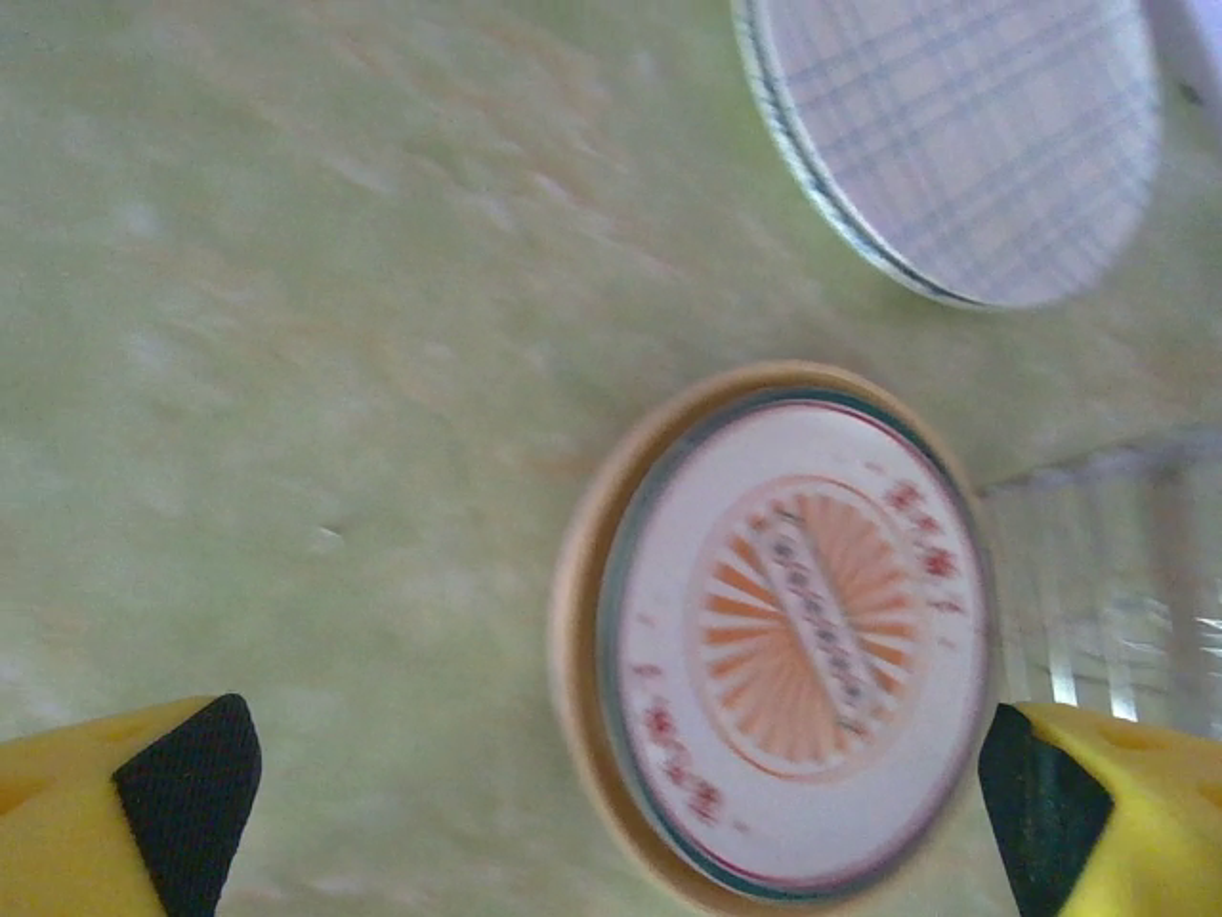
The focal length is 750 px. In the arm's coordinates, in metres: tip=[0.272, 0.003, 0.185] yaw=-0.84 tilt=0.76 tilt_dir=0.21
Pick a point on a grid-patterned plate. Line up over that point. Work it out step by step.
Grid-patterned plate: pixel (974, 138)
Going straight down, the gripper lands at: (402, 605)
Offset right in the picture ≈ 0.250 m
Offset up in the picture ≈ 0.215 m
Picture right, in the arm's axes = (cos(yaw), sin(yaw)) = (cos(-0.84), sin(-0.84)) = (0.667, -0.745)
Picture up, in the arm's axes = (-sin(yaw), cos(yaw)) = (0.745, 0.667)
Move = offset right · picture right + offset up · picture up = 0.250 · (0.667, -0.745) + 0.215 · (0.745, 0.667) = (0.327, -0.043) m
Goal = tip + move = (0.272, 0.003) + (0.327, -0.043) = (0.599, -0.040) m
Length of the move = √(0.327² + (-0.043)²) = 0.330 m
Lined up already (within 0.02 m)? 0.330 ≥ 0.02, so no
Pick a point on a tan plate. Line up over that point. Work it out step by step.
Tan plate: pixel (642, 826)
Going straight down, the gripper lands at: (402, 605)
Offset right in the picture ≈ 0.071 m
Offset up in the picture ≈ -0.068 m
Picture right, in the arm's axes = (cos(yaw), sin(yaw)) = (cos(-0.84), sin(-0.84)) = (0.667, -0.745)
Picture up, in the arm's axes = (-sin(yaw), cos(yaw)) = (0.745, 0.667)
Move = offset right · picture right + offset up · picture up = 0.071 · (0.667, -0.745) + (-0.068) · (0.745, 0.667) = (-0.003, -0.098) m
Goal = tip + move = (0.272, 0.003) + (-0.003, -0.098) = (0.269, -0.095) m
Length of the move = √((-0.003)² + (-0.098)²) = 0.098 m
Lined up already (within 0.02 m)? 0.098 ≥ 0.02, so no
